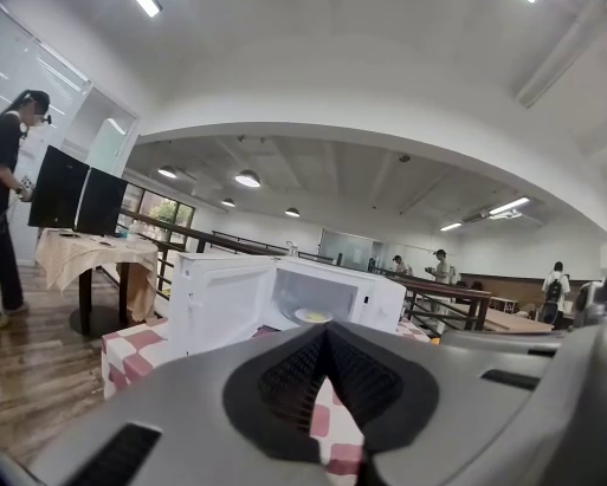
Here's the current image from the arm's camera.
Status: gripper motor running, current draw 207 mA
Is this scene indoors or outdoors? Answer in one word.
Indoors
Next: pixel (298, 338) or pixel (328, 215), which is closer to the camera?
Pretty sure it's pixel (298, 338).
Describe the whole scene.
A gripper with dark, textured fingers points at an open white microwave with a plate inside, standing on a red and white checked cloth. To the left, a person stands by a cloth-covered table with two black screens on it. Behind are dark railings, more people and a white ceiling with lights.
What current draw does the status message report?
207 mA
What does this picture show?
It shows a gripper in front of an open white microwave in a large room with several people around.
Tell me whether pixel (379, 166) is closer to the camera than pixel (421, 222). (yes/no)
Yes.
Check if pixel (344, 335) is closer to camera than the plate @ (311, 318). (yes/no)
Yes.
